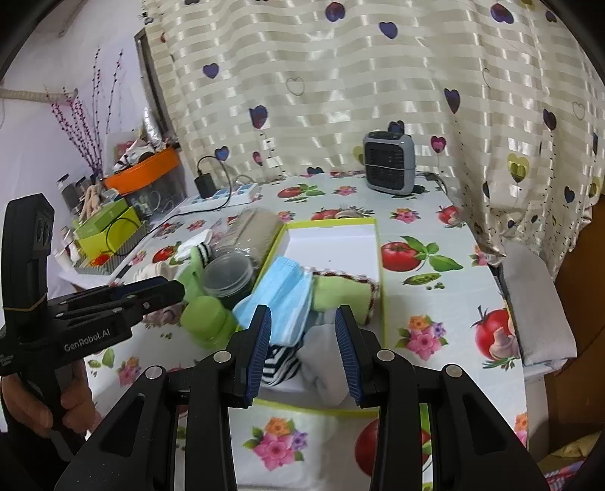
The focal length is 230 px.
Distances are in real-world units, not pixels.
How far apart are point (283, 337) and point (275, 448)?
112 mm

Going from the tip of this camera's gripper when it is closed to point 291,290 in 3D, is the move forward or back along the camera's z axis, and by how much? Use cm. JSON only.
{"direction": "forward", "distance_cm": 10.1}

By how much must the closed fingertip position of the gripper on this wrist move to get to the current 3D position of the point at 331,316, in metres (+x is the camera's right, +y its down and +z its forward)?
(0.026, 0.022, 0.079)

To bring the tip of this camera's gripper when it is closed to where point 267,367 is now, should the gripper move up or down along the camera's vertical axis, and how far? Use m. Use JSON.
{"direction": "down", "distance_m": 0.075}

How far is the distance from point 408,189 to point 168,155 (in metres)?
0.735

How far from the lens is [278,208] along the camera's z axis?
1.723ft

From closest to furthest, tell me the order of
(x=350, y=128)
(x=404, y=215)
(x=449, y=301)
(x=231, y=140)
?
(x=449, y=301) → (x=404, y=215) → (x=350, y=128) → (x=231, y=140)

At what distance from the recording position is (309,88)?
47.3cm

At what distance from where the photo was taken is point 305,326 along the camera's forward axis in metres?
0.216

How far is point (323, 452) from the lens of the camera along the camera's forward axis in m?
0.147

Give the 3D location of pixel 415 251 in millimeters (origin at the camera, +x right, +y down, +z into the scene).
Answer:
(172, -3, 321)

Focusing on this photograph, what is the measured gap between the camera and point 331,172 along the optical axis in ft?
2.094

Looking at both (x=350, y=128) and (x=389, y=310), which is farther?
(x=350, y=128)

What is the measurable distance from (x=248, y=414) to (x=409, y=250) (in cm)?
30.6

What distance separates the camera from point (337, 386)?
0.153 meters

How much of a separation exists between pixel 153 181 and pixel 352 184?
64.0cm

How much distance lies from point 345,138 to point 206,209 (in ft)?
1.423

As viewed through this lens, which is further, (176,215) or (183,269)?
(176,215)

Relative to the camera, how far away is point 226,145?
2.050ft

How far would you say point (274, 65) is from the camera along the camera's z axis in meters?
0.427

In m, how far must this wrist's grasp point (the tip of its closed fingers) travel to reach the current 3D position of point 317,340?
0.066

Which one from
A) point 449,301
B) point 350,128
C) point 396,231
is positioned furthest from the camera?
point 350,128

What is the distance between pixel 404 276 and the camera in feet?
0.945

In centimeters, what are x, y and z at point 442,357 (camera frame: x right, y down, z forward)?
(14.6, 10.7, 18.9)

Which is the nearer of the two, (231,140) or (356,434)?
(356,434)

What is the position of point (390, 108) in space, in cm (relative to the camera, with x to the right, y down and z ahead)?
(22.1, -36.0, 46.6)

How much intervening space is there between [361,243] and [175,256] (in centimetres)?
35.8
